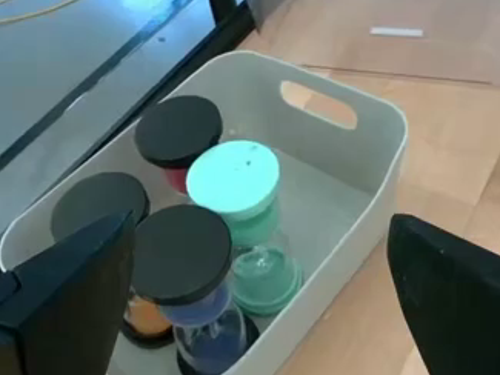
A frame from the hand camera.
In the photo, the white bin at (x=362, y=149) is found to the right of the gripper.
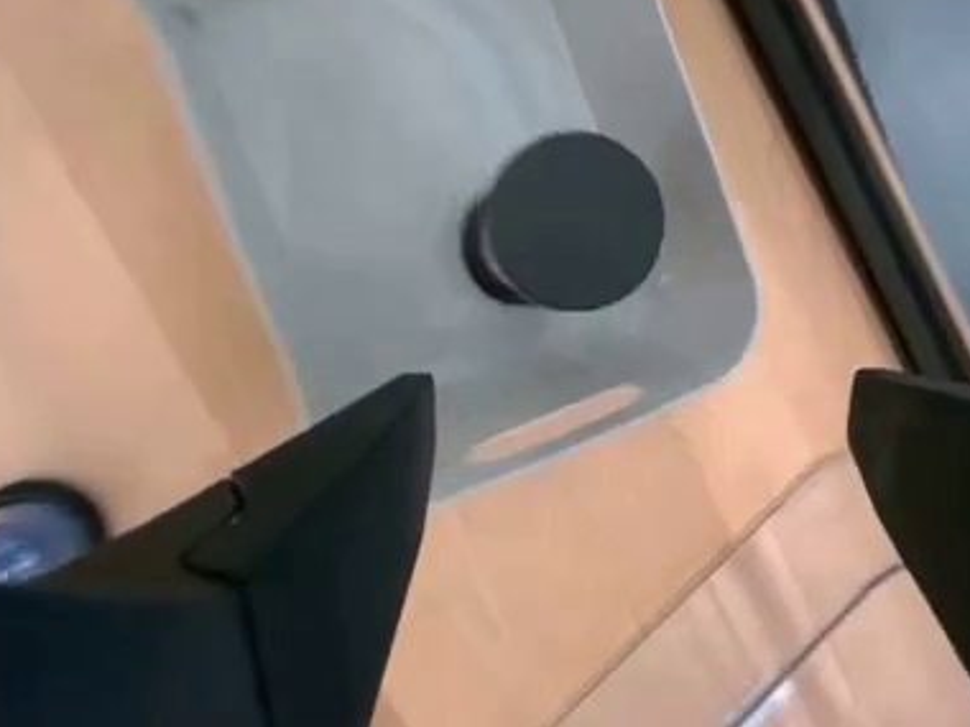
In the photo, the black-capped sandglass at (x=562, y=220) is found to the left of the gripper.
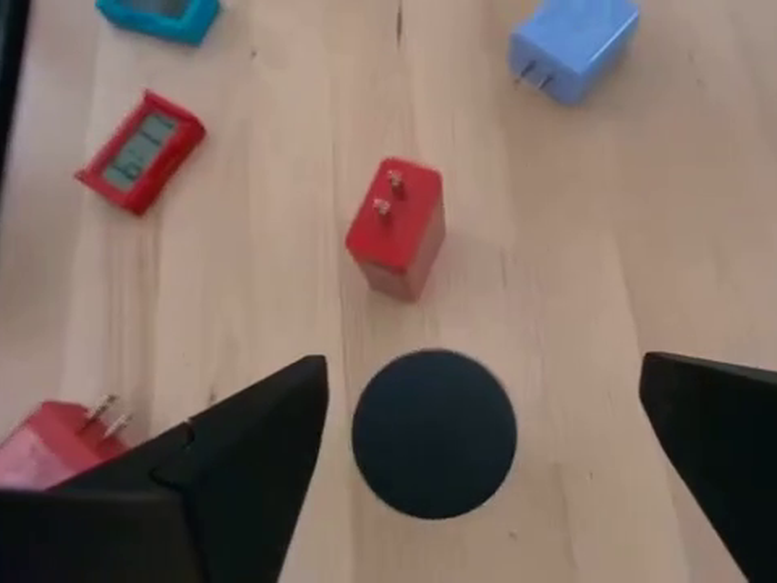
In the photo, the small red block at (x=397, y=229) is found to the left of the gripper.
